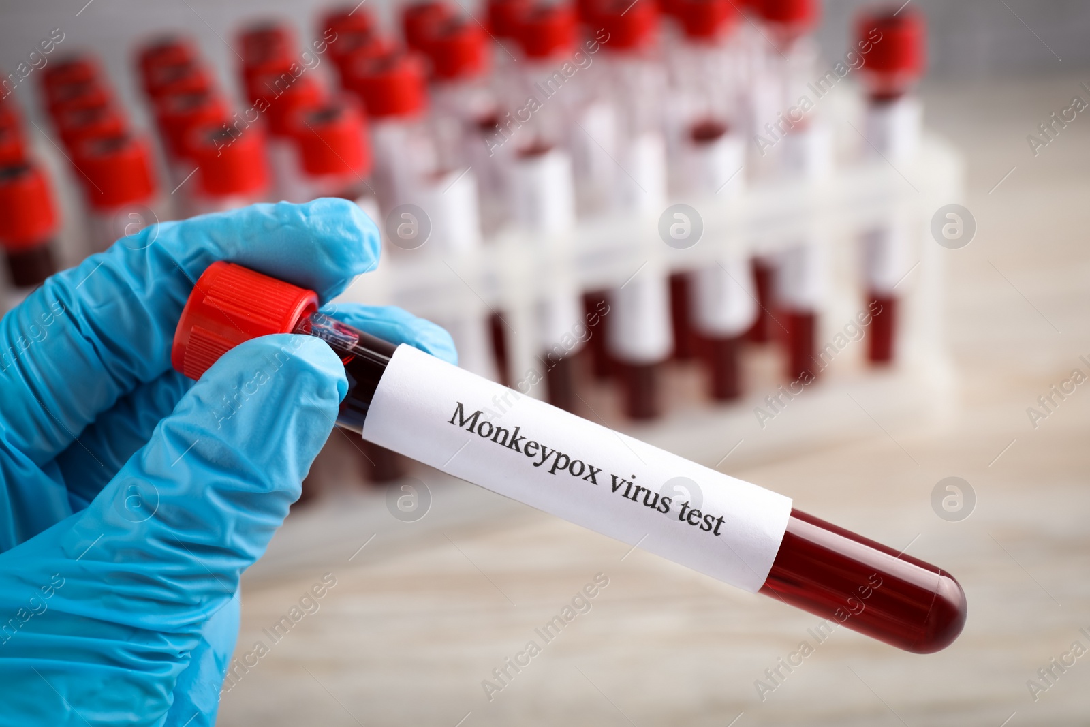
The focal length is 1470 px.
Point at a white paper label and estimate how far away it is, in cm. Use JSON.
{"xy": [575, 469], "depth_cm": 17.6}
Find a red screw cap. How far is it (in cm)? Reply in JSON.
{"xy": [234, 314], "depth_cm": 17.9}
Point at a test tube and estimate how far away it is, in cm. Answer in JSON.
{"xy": [569, 474], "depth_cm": 17.6}
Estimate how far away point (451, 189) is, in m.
0.24
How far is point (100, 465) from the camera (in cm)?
20.8
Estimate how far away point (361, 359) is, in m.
0.18
